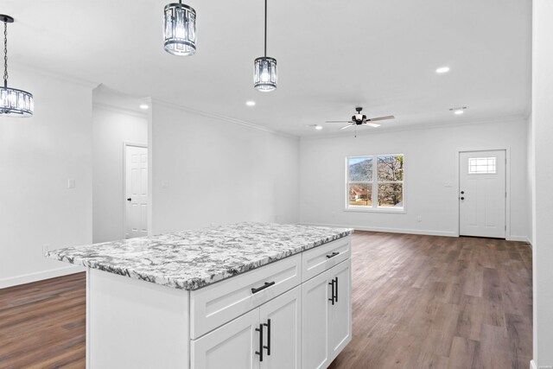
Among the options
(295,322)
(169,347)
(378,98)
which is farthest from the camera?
(378,98)

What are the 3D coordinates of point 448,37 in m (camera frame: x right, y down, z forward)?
(1.68, -1.43, 3.19)

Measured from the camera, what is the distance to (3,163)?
12.5ft

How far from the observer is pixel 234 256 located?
145 centimetres

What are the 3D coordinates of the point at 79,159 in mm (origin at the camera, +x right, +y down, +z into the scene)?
(-2708, -345, 4500)

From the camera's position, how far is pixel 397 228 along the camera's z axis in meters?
8.15

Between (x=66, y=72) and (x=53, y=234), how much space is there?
6.84ft

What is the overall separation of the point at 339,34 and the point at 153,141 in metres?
3.55

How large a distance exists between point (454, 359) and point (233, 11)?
3108mm

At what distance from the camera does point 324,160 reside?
9.27 meters

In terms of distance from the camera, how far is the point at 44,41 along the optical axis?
10.8ft

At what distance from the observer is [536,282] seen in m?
1.76

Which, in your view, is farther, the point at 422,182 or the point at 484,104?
the point at 422,182

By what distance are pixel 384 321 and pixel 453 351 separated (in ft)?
2.03

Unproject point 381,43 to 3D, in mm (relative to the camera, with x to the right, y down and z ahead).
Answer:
(1072, -1439, 3336)

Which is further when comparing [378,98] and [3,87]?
[378,98]

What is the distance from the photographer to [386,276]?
4281 mm

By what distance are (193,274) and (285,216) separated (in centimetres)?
794

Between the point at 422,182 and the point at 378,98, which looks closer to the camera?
the point at 378,98

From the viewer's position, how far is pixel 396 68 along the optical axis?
4055 mm

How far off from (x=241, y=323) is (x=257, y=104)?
197 inches

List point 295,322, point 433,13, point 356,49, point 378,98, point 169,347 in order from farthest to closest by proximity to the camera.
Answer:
point 378,98 → point 356,49 → point 433,13 → point 295,322 → point 169,347

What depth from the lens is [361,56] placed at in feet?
12.1
